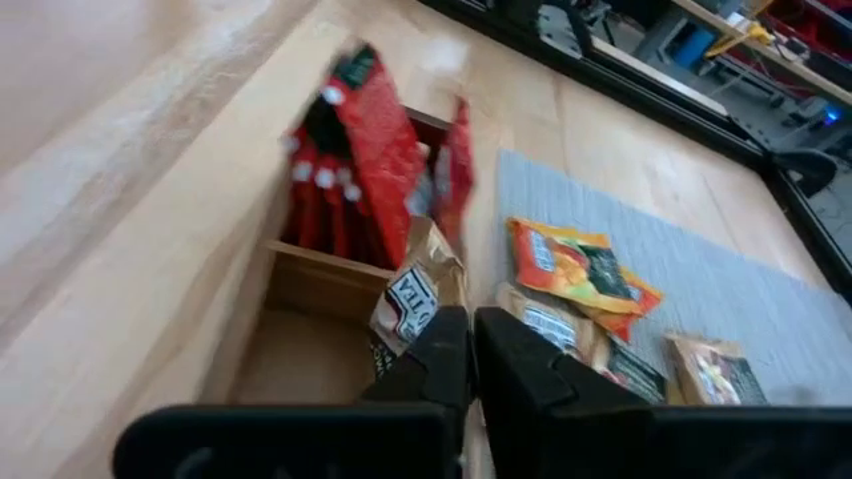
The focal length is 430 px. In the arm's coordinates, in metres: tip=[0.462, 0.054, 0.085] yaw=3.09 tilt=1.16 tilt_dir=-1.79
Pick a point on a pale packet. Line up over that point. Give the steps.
Pale packet: pixel (414, 296)
Spot straight below the gripper: (377, 429)
Offset right in the image ≈ -0.012 m (measured parallel to the ground, though from here the point appears right of the landing spot)
Offset up in the image ≈ 0.008 m
Image right, in the arm's axes = (cos(yaw), sin(yaw)) = (cos(3.09), sin(3.09)) = (-0.999, 0.052)
Image up, in the arm's axes = (-sin(yaw), cos(yaw)) = (-0.052, -0.999)
Move = offset right × image right + offset up × image up = -0.012 × (-0.999, 0.052) + 0.008 × (-0.052, -0.999) = (0.012, -0.009) m
Goal = tip + move = (0.462, 0.054) + (0.012, -0.009) = (0.474, 0.045) m
Distance to move = √(0.012² + (-0.009)²) = 0.015 m
Already lined up (within 0.02 m)? 0.015 < 0.02, so yes
